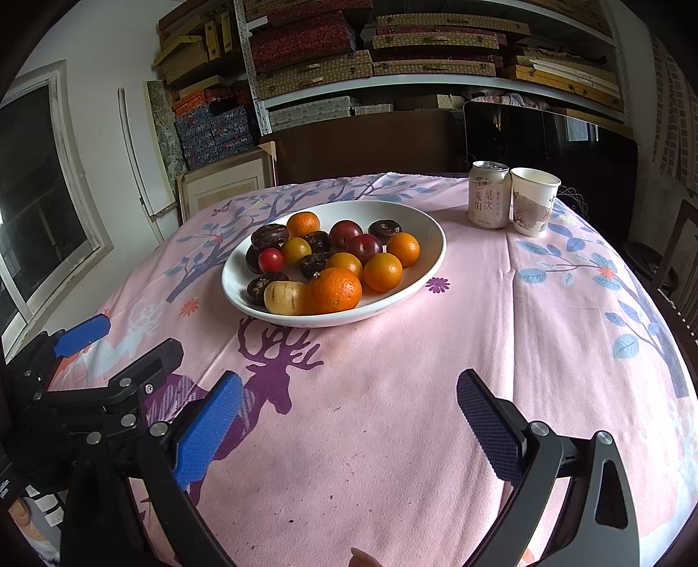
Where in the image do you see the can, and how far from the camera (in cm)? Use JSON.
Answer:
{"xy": [489, 195], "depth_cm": 31.0}

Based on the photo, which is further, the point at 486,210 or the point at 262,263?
the point at 486,210

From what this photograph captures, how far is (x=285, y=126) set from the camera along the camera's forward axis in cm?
107.9

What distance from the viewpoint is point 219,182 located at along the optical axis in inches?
46.63

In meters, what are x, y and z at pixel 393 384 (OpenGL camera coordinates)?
(0.031, -0.064, -0.189)

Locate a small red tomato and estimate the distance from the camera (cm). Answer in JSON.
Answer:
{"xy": [271, 260], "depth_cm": 27.6}

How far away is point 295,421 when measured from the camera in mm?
176

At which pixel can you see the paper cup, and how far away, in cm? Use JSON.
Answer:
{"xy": [533, 201], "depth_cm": 27.2}

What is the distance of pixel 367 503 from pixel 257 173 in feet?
4.327

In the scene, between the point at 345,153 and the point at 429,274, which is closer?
the point at 429,274

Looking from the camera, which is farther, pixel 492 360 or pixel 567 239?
pixel 567 239

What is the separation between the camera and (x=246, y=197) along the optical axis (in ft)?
2.019

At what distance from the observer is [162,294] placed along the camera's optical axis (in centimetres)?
34.2

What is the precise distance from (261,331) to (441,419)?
0.595 ft

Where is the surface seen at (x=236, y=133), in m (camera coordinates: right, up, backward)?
(-0.613, 0.878, -1.150)

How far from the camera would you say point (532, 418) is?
0.139 metres

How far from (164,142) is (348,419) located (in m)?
1.727

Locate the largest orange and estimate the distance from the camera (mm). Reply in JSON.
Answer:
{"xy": [334, 291], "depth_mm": 205}

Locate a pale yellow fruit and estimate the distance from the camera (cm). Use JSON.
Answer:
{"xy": [286, 298], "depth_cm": 21.7}

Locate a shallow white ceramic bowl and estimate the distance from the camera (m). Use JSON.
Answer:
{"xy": [430, 230], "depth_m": 0.302}

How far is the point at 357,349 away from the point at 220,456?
14.1 centimetres

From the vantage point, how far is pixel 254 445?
0.535 feet

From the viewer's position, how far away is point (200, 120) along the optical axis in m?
1.107
